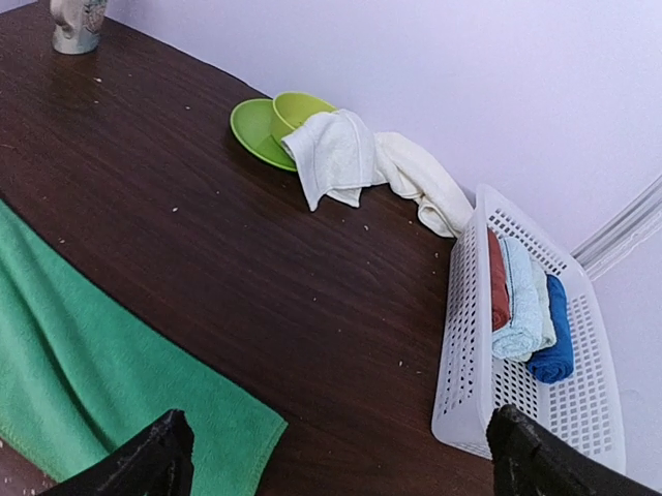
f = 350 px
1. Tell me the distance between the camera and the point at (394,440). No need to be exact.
27 centimeters
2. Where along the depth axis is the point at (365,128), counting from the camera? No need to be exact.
43 centimeters
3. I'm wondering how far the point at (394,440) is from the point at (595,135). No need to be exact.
49 centimeters
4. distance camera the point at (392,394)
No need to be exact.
30 centimeters
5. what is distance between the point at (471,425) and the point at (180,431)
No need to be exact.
22 centimeters
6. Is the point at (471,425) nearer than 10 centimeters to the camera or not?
no
